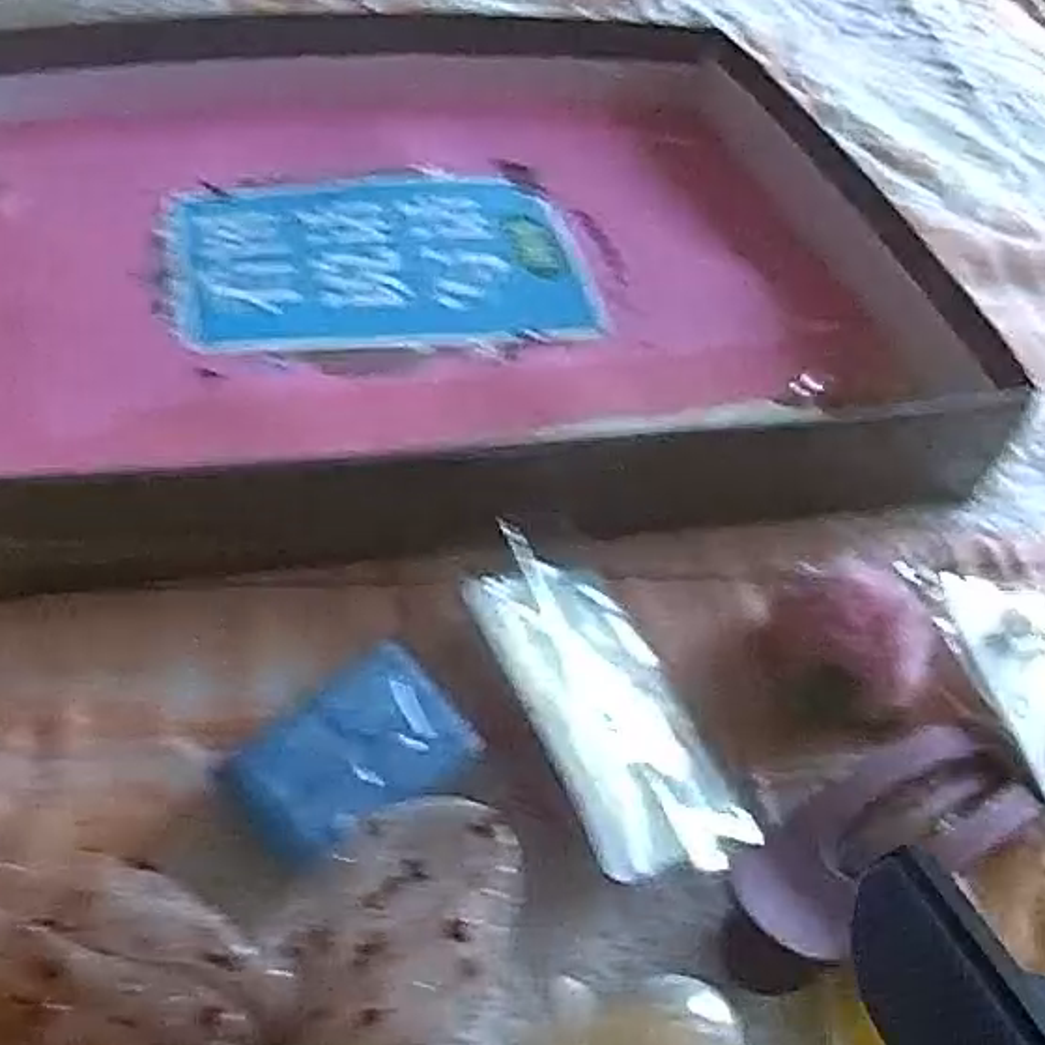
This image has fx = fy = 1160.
(1) please estimate depth for the blue block near (380, 737)
(A) 21 centimeters (B) 34 centimeters
Solution: A
(2) Quick one: is the blue block near (380, 737) under 1 centimeter wide?
(A) Yes (B) No
Solution: B
(3) Please tell me how long the blue block near (380, 737) is.
(A) 10 centimeters (B) 7 centimeters (C) 15 centimeters (D) 4 centimeters
Solution: D
